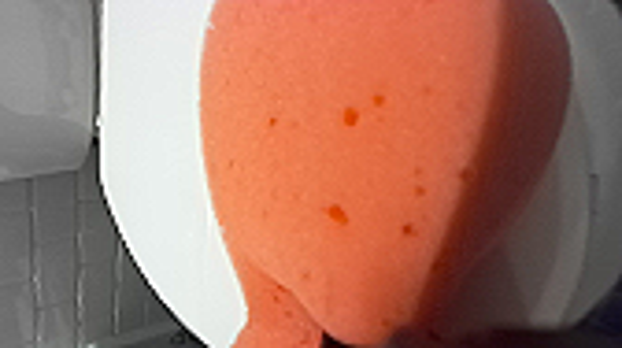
Is point (46,64) less than 20 cm out from the lens?
a) No
b) Yes
a
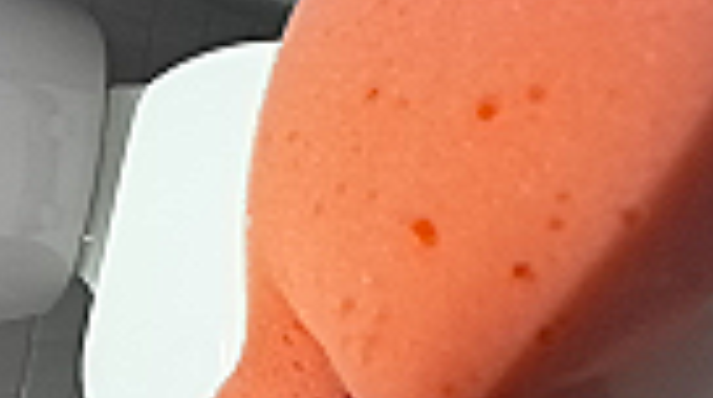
Is point (65,337) less than 30 cm out from the lens?
a) Yes
b) No
b
